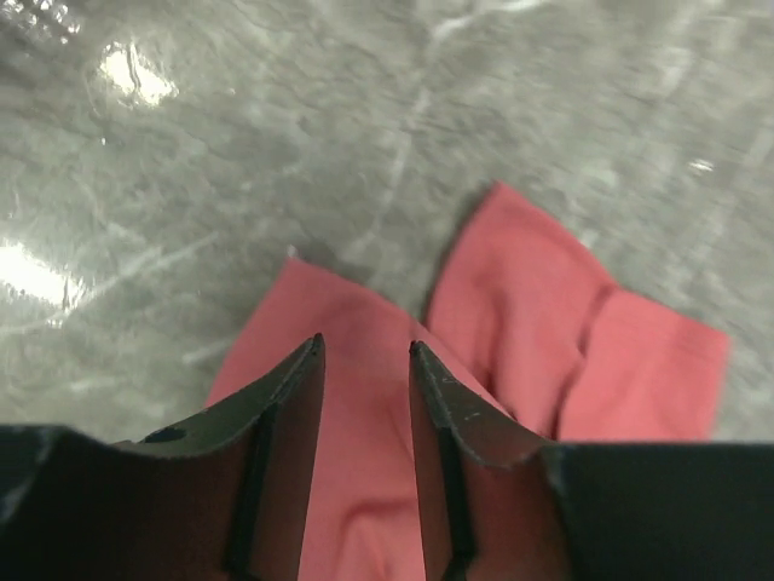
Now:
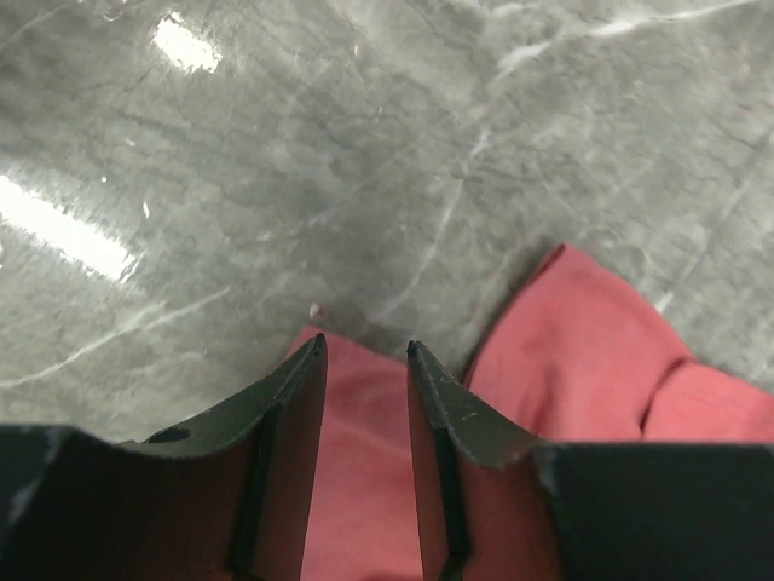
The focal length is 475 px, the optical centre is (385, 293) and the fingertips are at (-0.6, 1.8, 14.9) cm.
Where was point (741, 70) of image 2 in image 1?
[628, 39]
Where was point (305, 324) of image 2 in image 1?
[285, 264]
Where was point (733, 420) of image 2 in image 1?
[658, 340]
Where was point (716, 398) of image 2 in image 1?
[642, 322]
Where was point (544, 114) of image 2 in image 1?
[473, 76]
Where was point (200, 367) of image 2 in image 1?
[194, 307]
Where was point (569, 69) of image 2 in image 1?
[490, 38]
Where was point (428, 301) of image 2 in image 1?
[389, 241]
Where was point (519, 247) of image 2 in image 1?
[462, 191]
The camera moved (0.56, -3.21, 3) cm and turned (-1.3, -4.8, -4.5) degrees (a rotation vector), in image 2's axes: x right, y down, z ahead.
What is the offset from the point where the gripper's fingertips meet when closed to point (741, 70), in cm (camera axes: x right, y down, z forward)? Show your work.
Same point in image 1: (628, 39)
Lens distortion: small
With the camera's turn undone = (628, 39) rotated by (1.3, 4.8, 4.5) degrees = (705, 34)
Shift in x = 705 − 741 = -36 px
Pixels from centre = 705 − 385 = 320 px
Depth = (focal length × move right − pixels from centre × move ahead) ÷ shift = (475 × 0.56 − 320 × 3) ÷ (-36) = (266 − 960) ÷ (-36) = -694 ÷ (-36) = 19.3 cm
Right of the camera ≈ 14.7 cm
Down from the camera ≈ -9.2 cm
Offset = (right, down, depth) − fingertips = (14.7, -9.2, 19.3) − (-0.6, 1.8, 14.9) = (15.3, -11.0, 4.4) cm
Between the fingers? no
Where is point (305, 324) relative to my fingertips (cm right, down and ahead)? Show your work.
Same point in image 1: (285, 264)
Lens distortion: small
With the camera's turn undone = (285, 264) rotated by (1.3, 4.8, 4.5) degrees = (329, 248)
Shift in y = 248 − 324 = -76 px
Pixels from centre = 248 − 293 = -45 px
Depth = (focal length × move down − pixels from centre × move ahead) ÷ shift = (475 × (-3.21) − (-45) × 3) ÷ (-76) = (-1524.75 − (-135)) ÷ (-76) = -1389.75 ÷ (-76) = 18.3 cm
Right of the camera = (x − centre x) × depth ÷ focal length = (305 − 385) × 18.3 ÷ 475 = -3.1 cm
Down from the camera = (y − centre y) × depth ÷ focal length = (324 − 293) × 18.3 ÷ 475 = 1.2 cm
Offset = (right, down, depth) − fingertips = (-3.1, 1.2, 18.3) − (-0.6, 1.8, 14.9) = (-2.5, -0.6, 3.4) cm
Between the fingers? no
